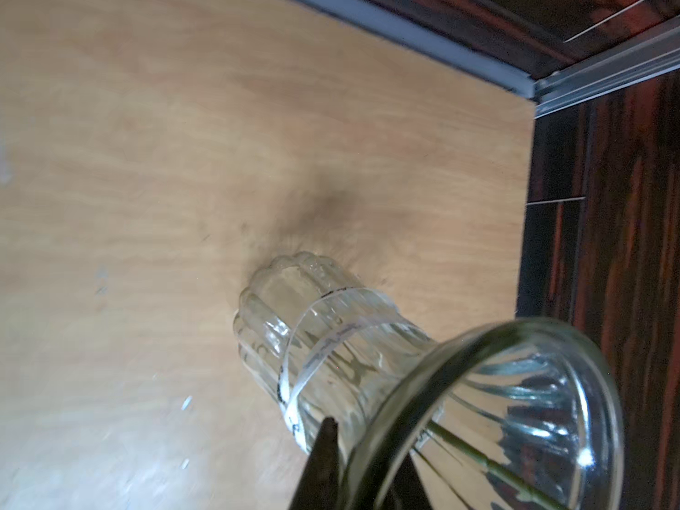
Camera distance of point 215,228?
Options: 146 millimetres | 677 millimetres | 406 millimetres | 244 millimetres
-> 244 millimetres
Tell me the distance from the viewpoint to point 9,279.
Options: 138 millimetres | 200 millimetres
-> 200 millimetres
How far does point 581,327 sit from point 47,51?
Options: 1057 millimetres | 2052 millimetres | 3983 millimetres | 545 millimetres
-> 545 millimetres
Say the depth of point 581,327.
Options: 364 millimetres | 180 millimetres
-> 364 millimetres
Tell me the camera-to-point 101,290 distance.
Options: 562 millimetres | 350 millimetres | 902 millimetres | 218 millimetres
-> 218 millimetres
